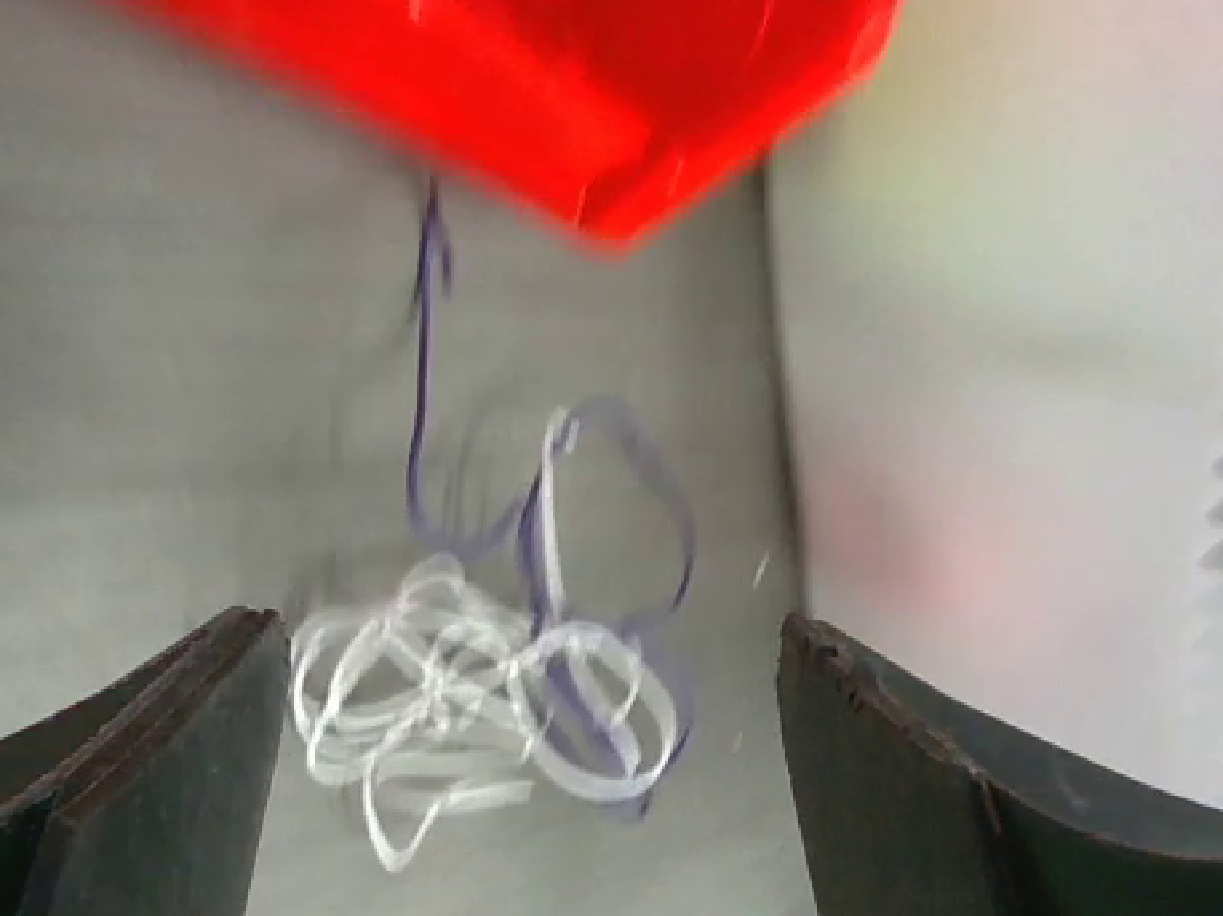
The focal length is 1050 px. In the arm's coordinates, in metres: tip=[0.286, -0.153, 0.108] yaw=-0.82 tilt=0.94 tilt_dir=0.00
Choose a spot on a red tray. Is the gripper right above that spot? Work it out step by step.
Red tray: at (594, 30)
Going straight down, the gripper lands at: (239, 515)
Offset right in the picture: about 0.077 m
Offset up in the picture: about 0.097 m
Picture right, in the arm's axes = (cos(yaw), sin(yaw)) = (cos(-0.82), sin(-0.82)) = (0.682, -0.731)
Picture up, in the arm's axes = (-sin(yaw), cos(yaw)) = (0.731, 0.682)
Move = offset right * picture right + offset up * picture up = 0.077 * (0.682, -0.731) + 0.097 * (0.731, 0.682) = (0.123, 0.010) m
Target = tip + move = (0.286, -0.153) + (0.123, 0.010) = (0.409, -0.143) m
Distance to move = sqrt(0.123^2 + 0.010^2) = 0.123 m
Lined up (within 0.02 m)? 0.123 >= 0.02, so no
